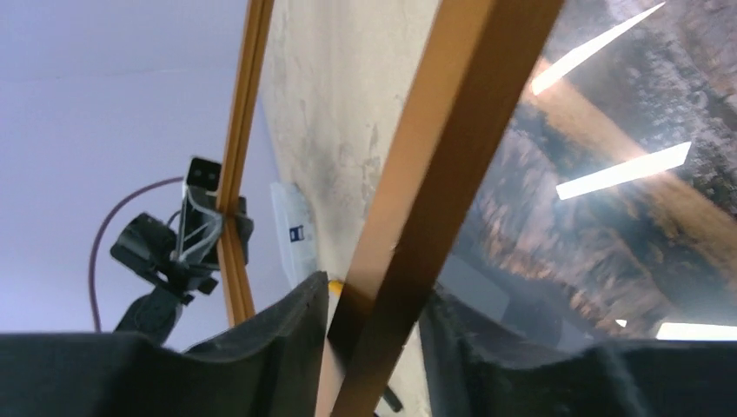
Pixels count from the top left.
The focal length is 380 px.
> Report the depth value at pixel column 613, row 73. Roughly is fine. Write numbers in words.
Five inches.
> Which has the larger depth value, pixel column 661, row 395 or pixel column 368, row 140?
Pixel column 368, row 140.
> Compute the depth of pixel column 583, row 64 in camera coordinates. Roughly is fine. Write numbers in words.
Five inches.
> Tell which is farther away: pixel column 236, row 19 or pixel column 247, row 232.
Pixel column 236, row 19.
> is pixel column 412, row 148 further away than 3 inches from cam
Yes.
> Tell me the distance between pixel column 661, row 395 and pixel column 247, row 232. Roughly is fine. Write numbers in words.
Sixteen inches.
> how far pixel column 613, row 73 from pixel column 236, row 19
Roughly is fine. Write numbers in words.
Thirty inches.
